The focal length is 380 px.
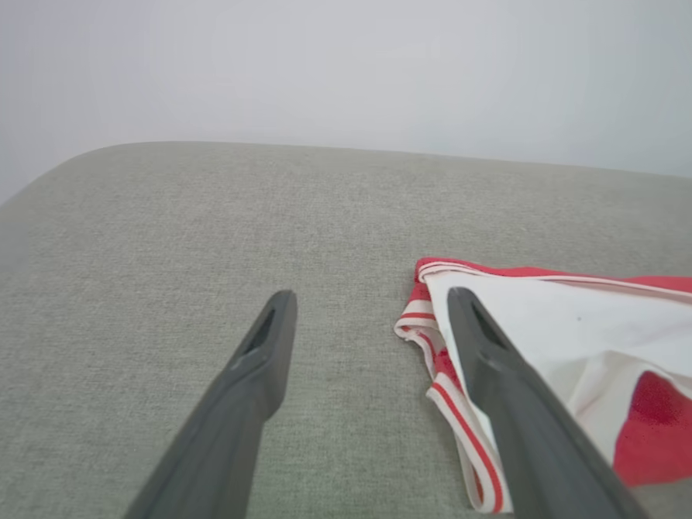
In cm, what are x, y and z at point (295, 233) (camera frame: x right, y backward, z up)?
(-3.8, -29.1, 2.1)

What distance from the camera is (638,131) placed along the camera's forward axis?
1.878ft

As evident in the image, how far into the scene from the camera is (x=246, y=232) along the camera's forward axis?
0.960 ft

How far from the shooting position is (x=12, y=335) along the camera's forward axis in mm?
227

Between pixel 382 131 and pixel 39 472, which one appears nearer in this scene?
pixel 39 472

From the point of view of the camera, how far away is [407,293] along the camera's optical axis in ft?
0.790

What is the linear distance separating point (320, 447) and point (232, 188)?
248mm

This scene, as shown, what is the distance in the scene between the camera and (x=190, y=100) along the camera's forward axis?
574mm

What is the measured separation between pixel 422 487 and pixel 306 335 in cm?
9.5

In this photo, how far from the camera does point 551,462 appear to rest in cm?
5.7

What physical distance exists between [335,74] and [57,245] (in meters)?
0.413

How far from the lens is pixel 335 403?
0.619 ft

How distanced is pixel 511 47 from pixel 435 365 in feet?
1.678

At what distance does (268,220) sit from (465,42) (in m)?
0.410

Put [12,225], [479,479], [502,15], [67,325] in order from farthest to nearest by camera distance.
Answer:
[502,15] > [12,225] > [67,325] > [479,479]

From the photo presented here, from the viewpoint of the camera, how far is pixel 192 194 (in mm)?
342

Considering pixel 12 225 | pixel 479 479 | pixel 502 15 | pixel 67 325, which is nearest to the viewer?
pixel 479 479

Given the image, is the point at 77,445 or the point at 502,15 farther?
the point at 502,15

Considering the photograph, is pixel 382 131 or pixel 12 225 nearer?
pixel 12 225

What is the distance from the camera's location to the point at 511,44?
1.650ft

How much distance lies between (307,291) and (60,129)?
0.607 m

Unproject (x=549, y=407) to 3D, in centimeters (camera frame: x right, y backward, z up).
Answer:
(3.4, -6.2, -2.5)

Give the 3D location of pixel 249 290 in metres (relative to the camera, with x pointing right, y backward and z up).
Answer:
(-0.061, -0.245, -0.019)
